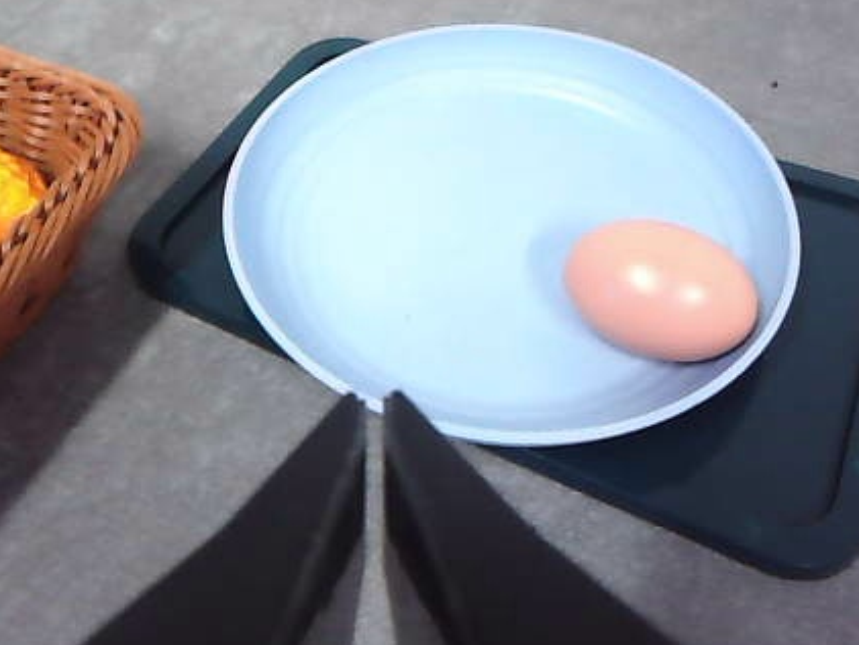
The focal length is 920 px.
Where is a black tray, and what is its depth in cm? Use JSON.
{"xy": [845, 425], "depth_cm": 28.9}
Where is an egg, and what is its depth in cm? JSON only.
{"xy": [660, 288], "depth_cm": 28.1}
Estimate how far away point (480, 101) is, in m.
0.387
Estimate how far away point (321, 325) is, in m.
0.315
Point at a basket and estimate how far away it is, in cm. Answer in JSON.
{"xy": [7, 262], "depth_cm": 28.0}
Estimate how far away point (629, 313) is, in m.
0.286
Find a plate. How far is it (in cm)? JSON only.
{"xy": [415, 219], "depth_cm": 35.0}
